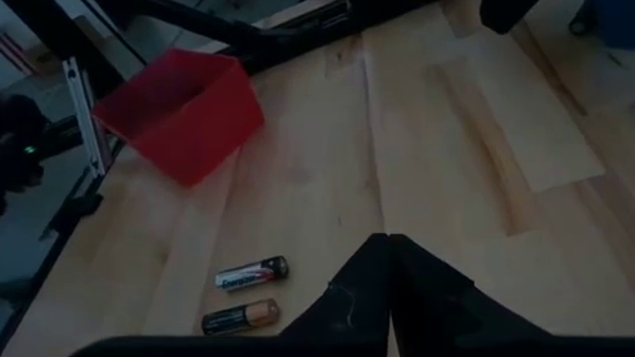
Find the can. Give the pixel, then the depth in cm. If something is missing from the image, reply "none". none
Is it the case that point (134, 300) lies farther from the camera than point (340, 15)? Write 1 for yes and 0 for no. 0
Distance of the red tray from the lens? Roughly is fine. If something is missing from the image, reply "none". approx. 37 centimeters
